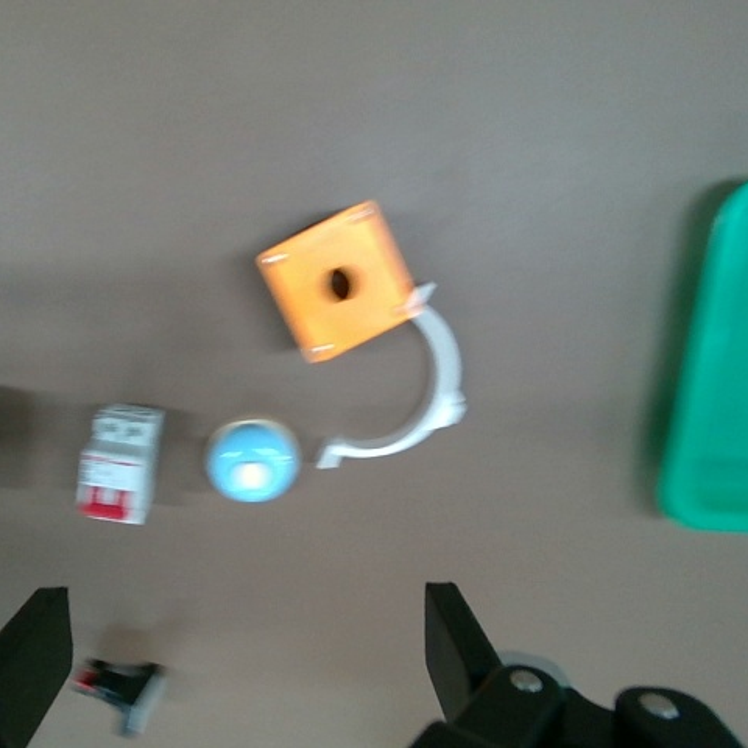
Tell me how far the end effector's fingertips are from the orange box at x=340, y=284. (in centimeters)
About 25.5 cm.
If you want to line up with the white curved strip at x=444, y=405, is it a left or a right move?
I'm going with right.
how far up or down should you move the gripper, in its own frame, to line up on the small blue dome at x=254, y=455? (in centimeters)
Shift 2.6 cm down.
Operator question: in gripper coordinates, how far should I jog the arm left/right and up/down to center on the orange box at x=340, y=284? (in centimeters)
It's 4.7 cm right and 9.2 cm up.
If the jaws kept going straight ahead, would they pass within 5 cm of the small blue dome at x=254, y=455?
Yes.
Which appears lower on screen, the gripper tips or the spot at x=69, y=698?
The spot at x=69, y=698 is lower in the photo.
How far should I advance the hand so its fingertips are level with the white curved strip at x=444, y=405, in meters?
About 0.283 m, forward only.
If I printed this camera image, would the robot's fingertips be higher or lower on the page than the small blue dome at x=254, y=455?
In the camera image, the robot's fingertips appear lower than the small blue dome at x=254, y=455.
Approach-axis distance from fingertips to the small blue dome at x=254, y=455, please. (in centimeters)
Roughly 26.1 cm.
